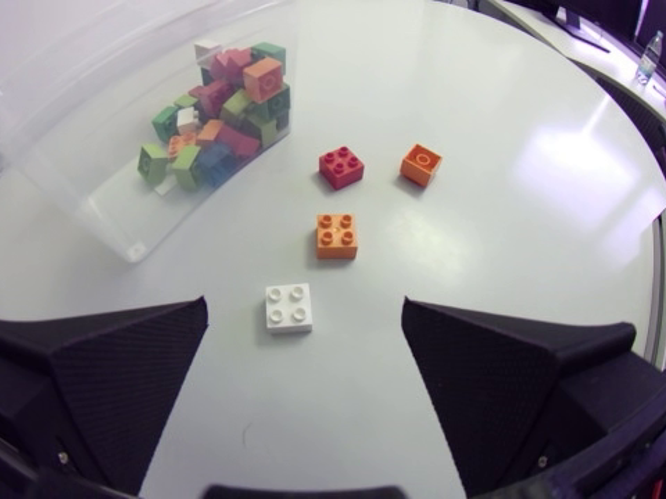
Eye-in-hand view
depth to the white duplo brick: 216 mm
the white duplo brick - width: 32 mm
